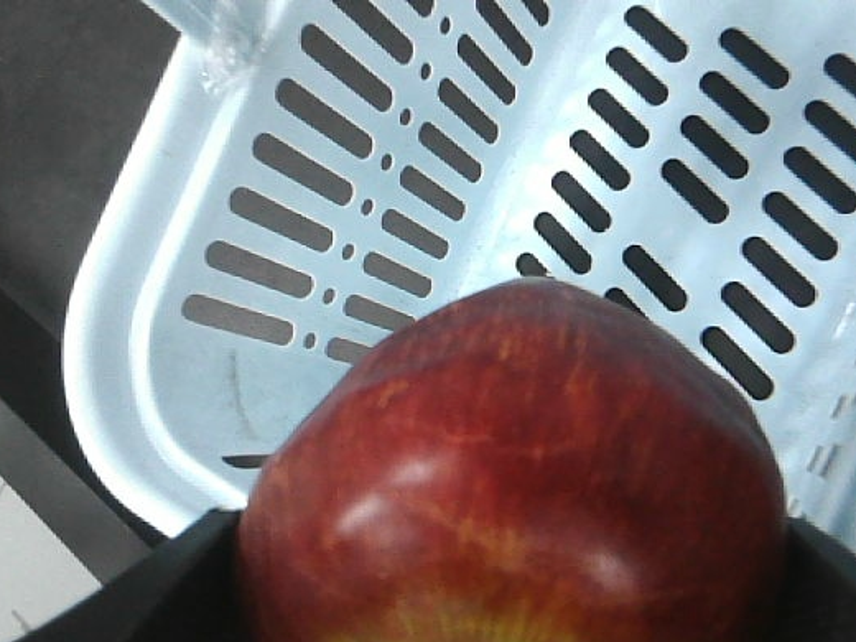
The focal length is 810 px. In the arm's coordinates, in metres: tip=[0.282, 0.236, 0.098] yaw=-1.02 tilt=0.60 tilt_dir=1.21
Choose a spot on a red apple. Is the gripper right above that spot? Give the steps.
Red apple: at (512, 527)
Going straight down, the gripper lands at: (517, 581)
Error right in the image ~ 0.010 m
Error up in the image ~ 0.010 m
Image right, in the arm's axes = (cos(yaw), sin(yaw)) = (cos(-1.02), sin(-1.02)) = (0.523, -0.852)
Image up, in the arm's axes = (-sin(yaw), cos(yaw)) = (0.852, 0.523)
Move = error right * image right + error up * image up = 0.010 * (0.523, -0.852) + 0.010 * (0.852, 0.523) = (0.014, -0.003) m
New position = tip + move = (0.282, 0.236) + (0.014, -0.003) = (0.296, 0.233) m
Length of the move = sqrt(0.014**2 + (-0.003)**2) = 0.014 m
Lined up (within 0.02 m)? 0.014 < 0.02, so yes
